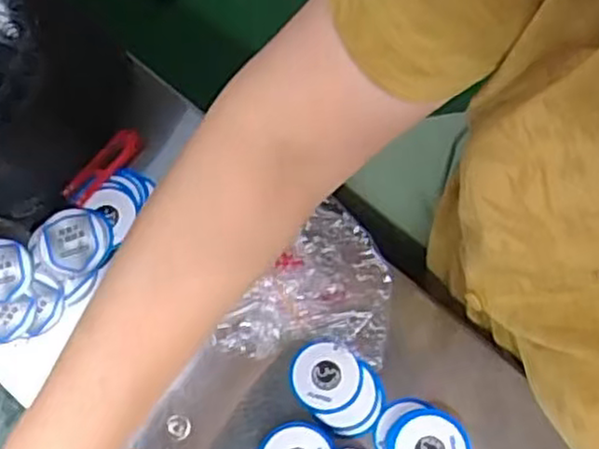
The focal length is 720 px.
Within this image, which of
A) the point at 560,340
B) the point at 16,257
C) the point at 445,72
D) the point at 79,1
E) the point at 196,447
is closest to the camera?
the point at 445,72

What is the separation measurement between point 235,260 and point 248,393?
0.15 meters

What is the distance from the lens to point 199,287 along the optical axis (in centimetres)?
36.8

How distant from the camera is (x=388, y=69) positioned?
0.31 metres

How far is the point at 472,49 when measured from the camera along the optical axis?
29.9 centimetres

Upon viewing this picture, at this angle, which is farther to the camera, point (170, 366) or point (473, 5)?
point (170, 366)

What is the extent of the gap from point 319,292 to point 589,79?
260 millimetres

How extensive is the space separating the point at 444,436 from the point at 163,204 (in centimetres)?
23.3

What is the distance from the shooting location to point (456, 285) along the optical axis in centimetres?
57.0

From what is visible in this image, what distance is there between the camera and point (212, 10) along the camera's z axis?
177.0 cm

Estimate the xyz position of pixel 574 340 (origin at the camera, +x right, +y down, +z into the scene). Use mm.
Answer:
(133, 56, 343)

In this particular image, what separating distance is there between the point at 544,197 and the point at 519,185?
0.046 feet

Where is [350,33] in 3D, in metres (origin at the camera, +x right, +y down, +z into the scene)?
(0.023, -0.084, 0.315)

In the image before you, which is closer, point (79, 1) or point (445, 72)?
point (445, 72)

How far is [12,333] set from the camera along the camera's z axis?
506mm

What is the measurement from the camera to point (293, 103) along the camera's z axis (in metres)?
0.34

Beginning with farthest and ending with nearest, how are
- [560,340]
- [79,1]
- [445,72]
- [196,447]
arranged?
[79,1] → [196,447] → [560,340] → [445,72]

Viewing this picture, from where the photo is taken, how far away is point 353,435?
0.47m

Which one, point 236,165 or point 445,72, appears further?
point 236,165

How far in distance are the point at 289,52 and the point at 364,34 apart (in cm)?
5.0

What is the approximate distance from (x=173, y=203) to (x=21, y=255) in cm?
21.5

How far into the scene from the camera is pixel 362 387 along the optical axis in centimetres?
48.1

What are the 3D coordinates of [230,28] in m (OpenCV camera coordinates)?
(-0.172, -0.491, 1.801)
